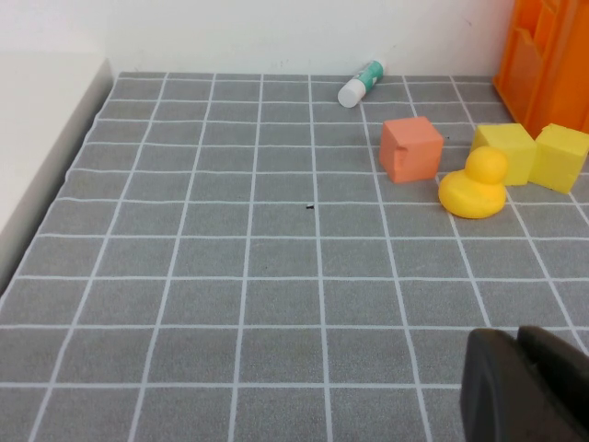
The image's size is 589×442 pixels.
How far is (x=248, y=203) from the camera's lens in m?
0.443

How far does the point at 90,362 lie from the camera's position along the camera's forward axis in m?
0.325

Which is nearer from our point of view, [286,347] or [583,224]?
[286,347]

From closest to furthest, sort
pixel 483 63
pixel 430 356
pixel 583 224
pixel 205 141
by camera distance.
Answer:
pixel 430 356 < pixel 583 224 < pixel 205 141 < pixel 483 63

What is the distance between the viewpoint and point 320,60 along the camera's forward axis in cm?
61.6

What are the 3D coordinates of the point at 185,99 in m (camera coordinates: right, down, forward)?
(-0.110, -0.134, 0.579)

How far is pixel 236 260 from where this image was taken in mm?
392

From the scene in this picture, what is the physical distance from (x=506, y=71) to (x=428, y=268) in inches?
10.72

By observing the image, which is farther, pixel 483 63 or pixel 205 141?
pixel 483 63

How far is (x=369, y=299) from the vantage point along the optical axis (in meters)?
0.363

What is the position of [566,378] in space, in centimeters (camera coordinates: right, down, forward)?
(4.5, 2.5, 9.1)

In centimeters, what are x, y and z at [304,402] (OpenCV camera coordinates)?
(0.7, 9.5, 30.5)

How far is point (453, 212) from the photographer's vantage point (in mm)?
427

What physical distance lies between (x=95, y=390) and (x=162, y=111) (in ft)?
1.065

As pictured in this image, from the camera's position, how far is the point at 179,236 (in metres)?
0.412

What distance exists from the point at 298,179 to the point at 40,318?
0.224 meters

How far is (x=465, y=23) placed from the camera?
58.0 centimetres

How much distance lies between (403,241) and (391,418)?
0.146 m

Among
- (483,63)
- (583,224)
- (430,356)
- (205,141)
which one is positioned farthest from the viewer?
(483,63)

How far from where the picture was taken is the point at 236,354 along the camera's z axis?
0.329m

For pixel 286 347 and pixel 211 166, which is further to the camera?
pixel 211 166

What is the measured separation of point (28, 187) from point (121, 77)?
0.223m

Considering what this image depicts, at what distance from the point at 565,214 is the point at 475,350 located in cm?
37.3
